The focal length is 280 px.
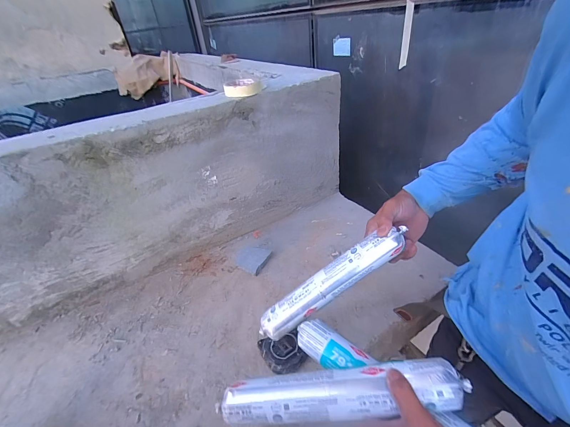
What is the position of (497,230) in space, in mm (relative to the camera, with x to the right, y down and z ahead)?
(285, 23, 376)

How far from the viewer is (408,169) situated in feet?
3.31

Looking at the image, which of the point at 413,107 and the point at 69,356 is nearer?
the point at 69,356

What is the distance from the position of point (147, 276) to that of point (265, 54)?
1191 millimetres

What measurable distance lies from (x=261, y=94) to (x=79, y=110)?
125.8 cm

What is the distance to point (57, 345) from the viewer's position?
2.014 ft

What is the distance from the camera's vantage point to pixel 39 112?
4.356ft

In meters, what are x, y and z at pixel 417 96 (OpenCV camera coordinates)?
(0.420, -0.372, 0.892)

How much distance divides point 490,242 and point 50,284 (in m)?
0.85

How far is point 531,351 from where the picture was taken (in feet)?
0.99

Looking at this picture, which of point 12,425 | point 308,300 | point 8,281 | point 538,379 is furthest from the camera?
point 8,281

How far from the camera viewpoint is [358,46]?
96.2 cm

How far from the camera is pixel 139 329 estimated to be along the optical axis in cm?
63.2

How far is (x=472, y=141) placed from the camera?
42.3 centimetres

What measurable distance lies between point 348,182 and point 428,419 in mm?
1060

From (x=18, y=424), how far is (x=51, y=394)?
5.4cm

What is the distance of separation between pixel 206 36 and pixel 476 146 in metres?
1.91

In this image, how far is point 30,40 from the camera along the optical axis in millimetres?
1253

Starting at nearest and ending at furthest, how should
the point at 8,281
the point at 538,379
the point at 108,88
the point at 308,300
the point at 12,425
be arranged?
1. the point at 538,379
2. the point at 308,300
3. the point at 12,425
4. the point at 8,281
5. the point at 108,88

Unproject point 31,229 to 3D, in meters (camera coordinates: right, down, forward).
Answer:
(-0.509, 0.032, 0.562)

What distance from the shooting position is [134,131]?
57.3 centimetres

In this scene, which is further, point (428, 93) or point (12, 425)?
point (428, 93)

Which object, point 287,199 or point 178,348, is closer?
point 178,348
